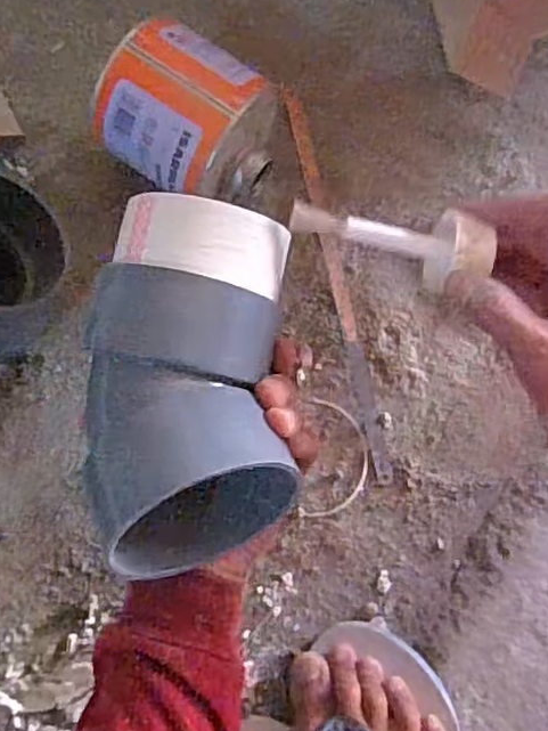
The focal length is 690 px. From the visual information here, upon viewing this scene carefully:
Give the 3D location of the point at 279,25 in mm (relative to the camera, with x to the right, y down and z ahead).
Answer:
(5, -266, 521)

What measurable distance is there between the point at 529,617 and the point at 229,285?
12.67 inches

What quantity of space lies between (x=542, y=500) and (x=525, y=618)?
0.081 meters

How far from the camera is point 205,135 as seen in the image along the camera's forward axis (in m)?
0.412

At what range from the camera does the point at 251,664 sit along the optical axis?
0.505 metres

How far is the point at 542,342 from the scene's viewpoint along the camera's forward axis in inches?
12.34

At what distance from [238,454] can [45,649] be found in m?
0.287

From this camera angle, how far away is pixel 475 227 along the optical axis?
333 millimetres

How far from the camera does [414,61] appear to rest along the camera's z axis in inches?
20.80

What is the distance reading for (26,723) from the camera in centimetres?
50.2

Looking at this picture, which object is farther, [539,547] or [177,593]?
[539,547]

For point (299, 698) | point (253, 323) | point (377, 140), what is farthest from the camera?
point (377, 140)

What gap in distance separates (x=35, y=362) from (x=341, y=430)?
0.230m

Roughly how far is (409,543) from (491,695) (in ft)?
0.357

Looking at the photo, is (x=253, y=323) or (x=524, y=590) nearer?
(x=253, y=323)

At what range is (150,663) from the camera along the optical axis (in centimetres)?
35.0

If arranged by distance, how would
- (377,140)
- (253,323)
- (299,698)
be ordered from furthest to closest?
(377,140) > (299,698) > (253,323)

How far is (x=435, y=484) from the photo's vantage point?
0.516m

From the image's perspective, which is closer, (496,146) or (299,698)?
(299,698)

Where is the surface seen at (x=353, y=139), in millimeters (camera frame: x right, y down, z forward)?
(63, -177, 526)

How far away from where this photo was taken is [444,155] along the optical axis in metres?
0.529

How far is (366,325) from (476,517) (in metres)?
0.162

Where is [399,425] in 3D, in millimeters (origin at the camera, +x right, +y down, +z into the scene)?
(94, 44, 519)
